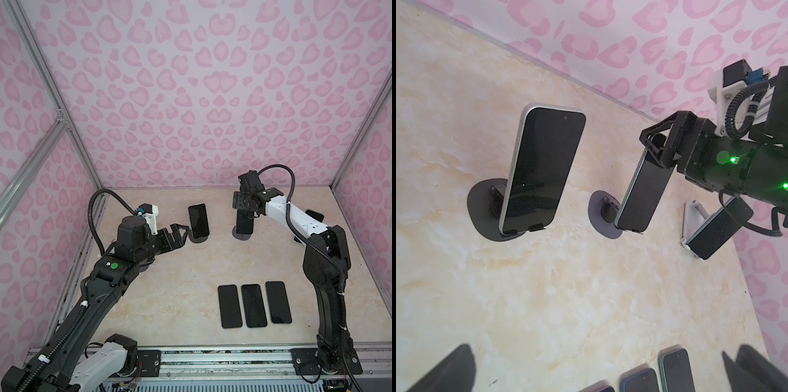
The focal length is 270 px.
How far from the tips of my gripper is the round-based phone stand at (602, 213)? Tell me briefly. Answer: 14.9in in a straight line.
